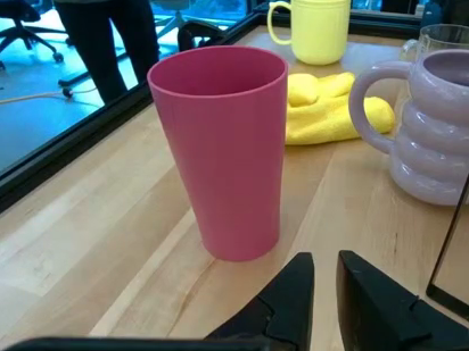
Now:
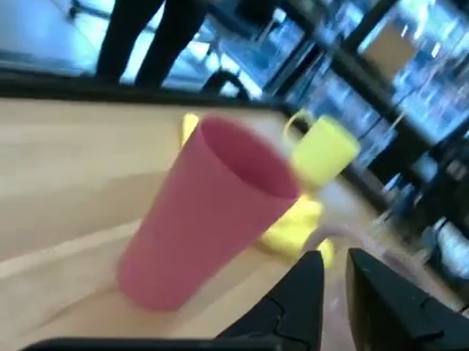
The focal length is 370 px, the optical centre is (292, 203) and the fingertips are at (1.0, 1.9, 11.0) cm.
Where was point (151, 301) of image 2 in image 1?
[250, 251]
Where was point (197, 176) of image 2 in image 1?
[188, 123]
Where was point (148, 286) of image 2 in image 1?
[237, 243]
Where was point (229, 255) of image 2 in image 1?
[273, 168]
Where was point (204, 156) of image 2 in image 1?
[179, 102]
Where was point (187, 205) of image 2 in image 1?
[199, 153]
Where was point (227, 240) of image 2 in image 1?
[257, 156]
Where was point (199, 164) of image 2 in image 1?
[181, 112]
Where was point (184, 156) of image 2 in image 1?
[163, 115]
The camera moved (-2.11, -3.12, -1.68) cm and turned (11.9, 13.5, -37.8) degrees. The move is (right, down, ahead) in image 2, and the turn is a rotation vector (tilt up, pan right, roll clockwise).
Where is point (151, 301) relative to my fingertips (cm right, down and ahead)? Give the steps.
In image 1: (250, 251)
Lens distortion: small
Corrected for the turn = (250, 251) rotated by (-11.9, -13.5, 37.8) degrees = (110, 262)
Shift in x = 110 - 151 = -41 px
Pixels from centre = 110 - 292 = -182 px
Depth = (focal length × move right - pixels from centre × move ahead) / shift = (370 × (-2.11) - (-182) × (-1.68)) / (-41) = (-780.7 - 305.76) / (-41) = -1086.46 / (-41) = 26.5 cm
Right of the camera = (x - centre x) × depth / focal length = (151 - 292) × 26.5 / 370 = -10.1 cm
Down from the camera = (y - centre y) × depth / focal length = (301 - 203) × 26.5 / 370 = 7.0 cm
From the fingertips = (right, down, depth) - fingertips = (-10.1, 7.0, 26.5) - (1.0, 1.9, 11.0) = (-11.1, 5.1, 15.5) cm
Between the fingers? no
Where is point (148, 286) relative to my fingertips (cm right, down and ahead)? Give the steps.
In image 1: (237, 243)
Lens distortion: small
Corrected for the turn = (237, 243) rotated by (-11.9, -13.5, 37.8) degrees = (105, 246)
Shift in x = 105 - 148 = -43 px
Pixels from centre = 105 - 292 = -187 px
Depth = (focal length × move right - pixels from centre × move ahead) / shift = (370 × (-2.11) - (-187) × (-1.68)) / (-43) = (-780.7 - 314.16) / (-43) = -1094.86 / (-43) = 25.5 cm
Right of the camera = (x - centre x) × depth / focal length = (148 - 292) × 25.5 / 370 = -9.9 cm
Down from the camera = (y - centre y) × depth / focal length = (286 - 203) × 25.5 / 370 = 5.7 cm
From the fingertips = (right, down, depth) - fingertips = (-9.9, 5.7, 25.5) - (1.0, 1.9, 11.0) = (-10.9, 3.8, 14.5) cm
Between the fingers? no
